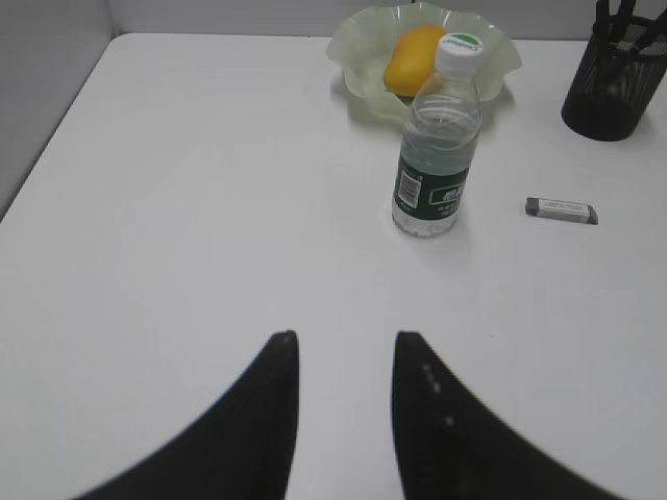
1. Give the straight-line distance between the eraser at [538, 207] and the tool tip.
39.9cm
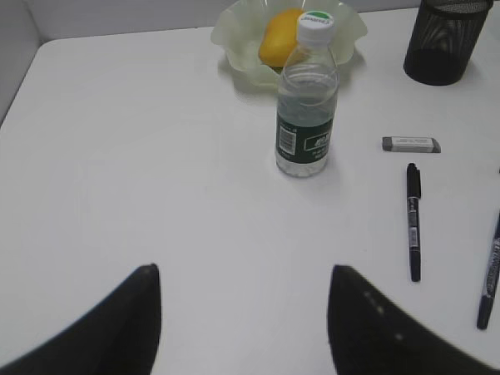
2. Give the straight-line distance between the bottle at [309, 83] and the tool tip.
28.5cm
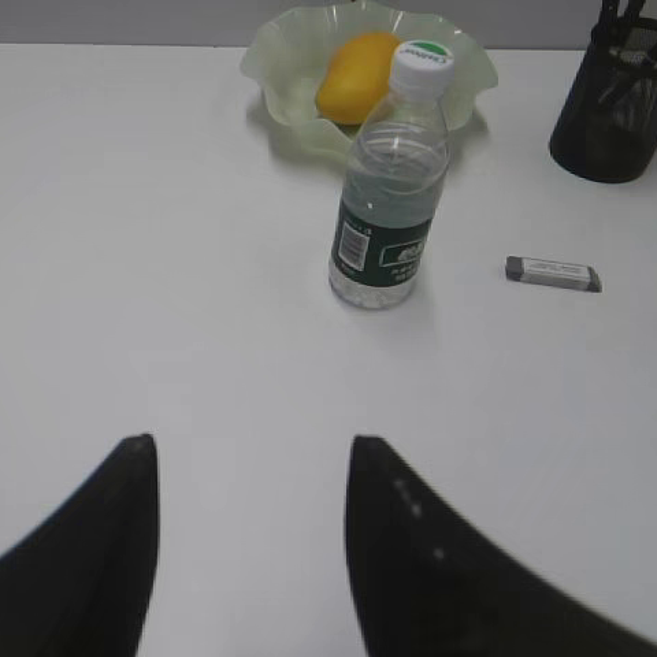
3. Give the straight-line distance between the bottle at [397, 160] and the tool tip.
29.2cm
